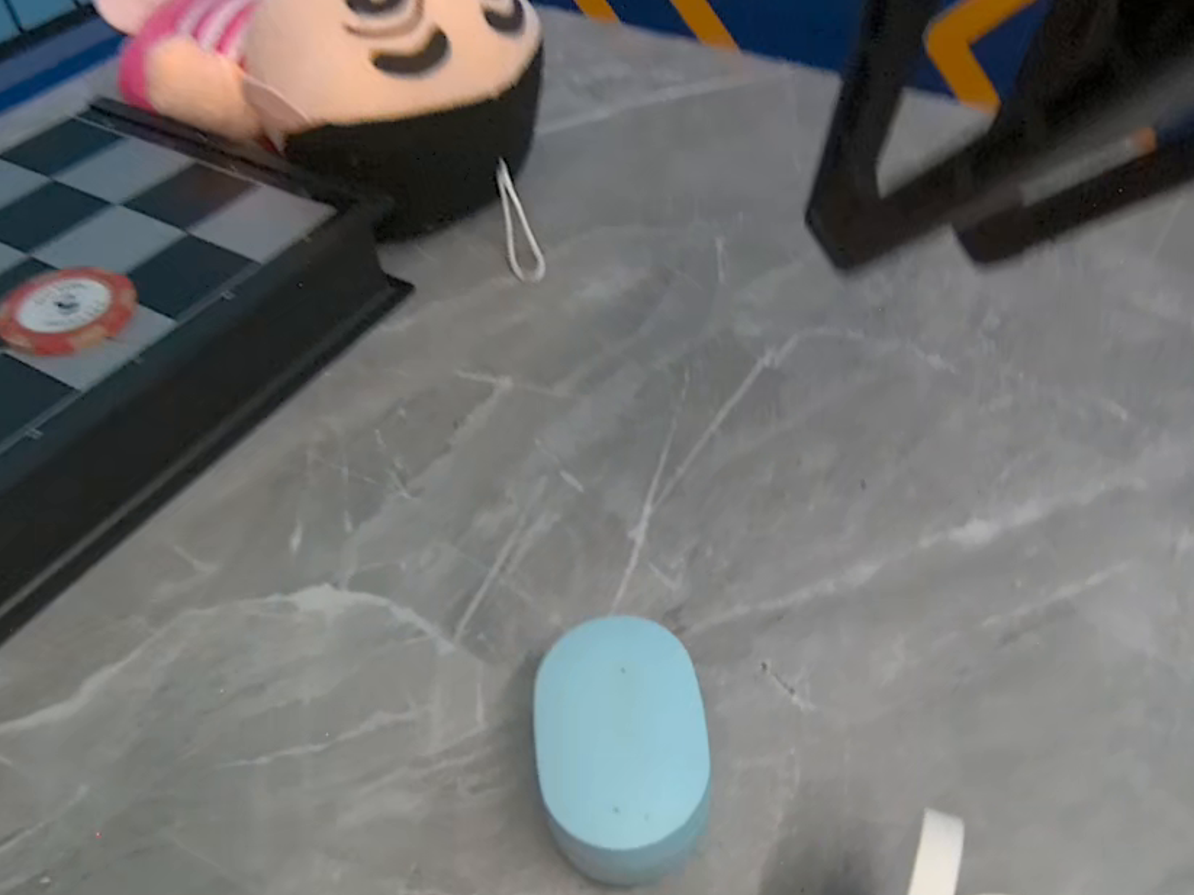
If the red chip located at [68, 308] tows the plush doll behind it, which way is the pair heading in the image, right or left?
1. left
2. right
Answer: 1. left
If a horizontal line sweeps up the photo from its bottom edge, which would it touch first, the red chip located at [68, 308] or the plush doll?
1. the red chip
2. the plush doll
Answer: 1. the red chip
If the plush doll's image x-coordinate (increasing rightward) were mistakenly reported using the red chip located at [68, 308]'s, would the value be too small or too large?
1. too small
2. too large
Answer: 1. too small
